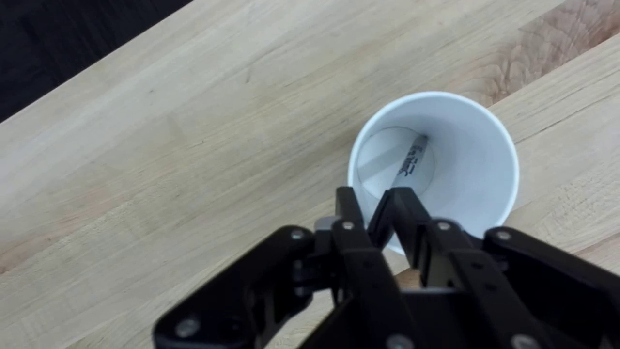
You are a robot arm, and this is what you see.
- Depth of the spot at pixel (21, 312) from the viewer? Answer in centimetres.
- 31.9 centimetres.
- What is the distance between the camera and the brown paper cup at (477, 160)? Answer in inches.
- It's about 8.5 inches away.
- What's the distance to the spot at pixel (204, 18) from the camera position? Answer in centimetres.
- Estimated at 29.0 centimetres.
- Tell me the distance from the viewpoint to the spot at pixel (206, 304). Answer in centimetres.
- Roughly 8.8 centimetres.
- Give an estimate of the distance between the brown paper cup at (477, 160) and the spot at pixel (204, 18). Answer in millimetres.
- Around 235 millimetres, point to point.
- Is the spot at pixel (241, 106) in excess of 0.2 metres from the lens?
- yes
